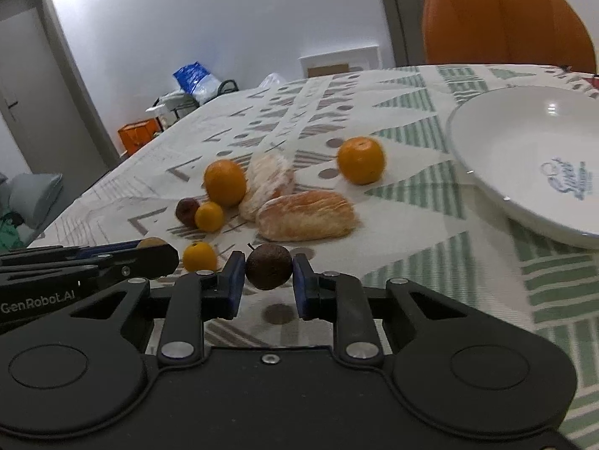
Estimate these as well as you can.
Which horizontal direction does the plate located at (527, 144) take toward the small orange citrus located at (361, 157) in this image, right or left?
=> Left
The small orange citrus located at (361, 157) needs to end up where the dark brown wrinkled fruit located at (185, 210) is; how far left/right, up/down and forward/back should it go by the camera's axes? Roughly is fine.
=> 14 cm left / 4 cm down / 3 cm forward
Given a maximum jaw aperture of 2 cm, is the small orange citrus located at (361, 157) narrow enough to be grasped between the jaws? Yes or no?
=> No
